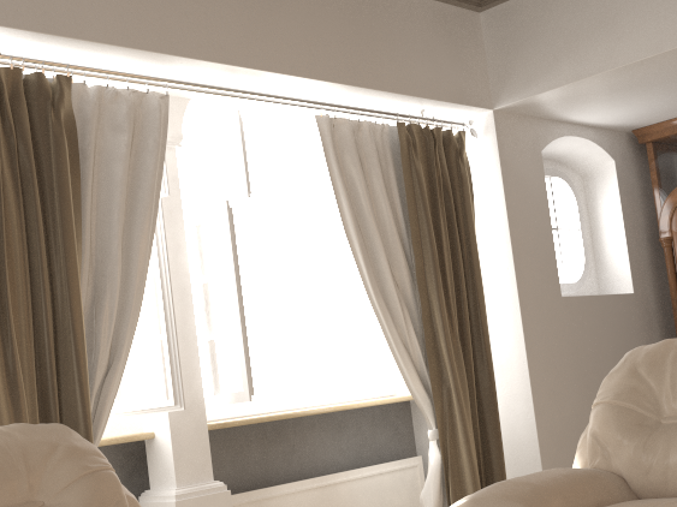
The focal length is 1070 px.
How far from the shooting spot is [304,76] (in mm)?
4917

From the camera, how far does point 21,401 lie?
3763 mm

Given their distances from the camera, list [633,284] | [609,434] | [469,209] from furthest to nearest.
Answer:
[633,284] > [469,209] > [609,434]

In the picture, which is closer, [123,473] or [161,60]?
[161,60]

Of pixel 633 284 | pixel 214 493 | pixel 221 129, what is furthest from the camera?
pixel 633 284

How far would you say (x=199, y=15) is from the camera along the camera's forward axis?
4.55m

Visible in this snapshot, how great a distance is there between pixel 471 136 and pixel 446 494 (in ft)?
6.59

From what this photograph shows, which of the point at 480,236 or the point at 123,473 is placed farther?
the point at 480,236

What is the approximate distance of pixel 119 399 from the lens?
4726mm

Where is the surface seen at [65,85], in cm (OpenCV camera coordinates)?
(-103, -63, 418)

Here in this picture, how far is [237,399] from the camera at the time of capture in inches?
192

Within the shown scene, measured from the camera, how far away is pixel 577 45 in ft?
18.0

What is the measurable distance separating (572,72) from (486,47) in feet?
1.99

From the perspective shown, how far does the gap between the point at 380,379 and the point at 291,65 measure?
87.6 inches

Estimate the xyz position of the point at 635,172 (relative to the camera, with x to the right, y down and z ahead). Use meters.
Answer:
(1.93, -0.53, 6.85)

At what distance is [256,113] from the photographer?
5.42m

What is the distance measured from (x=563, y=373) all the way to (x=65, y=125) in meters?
3.11

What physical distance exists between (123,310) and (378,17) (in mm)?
2040

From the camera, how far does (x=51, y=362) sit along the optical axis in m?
3.93

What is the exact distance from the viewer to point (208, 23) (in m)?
4.58

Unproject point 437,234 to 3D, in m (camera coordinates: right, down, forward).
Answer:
(0.51, -0.10, 5.51)

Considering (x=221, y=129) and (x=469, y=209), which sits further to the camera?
(x=469, y=209)

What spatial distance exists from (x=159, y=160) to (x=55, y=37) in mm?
655
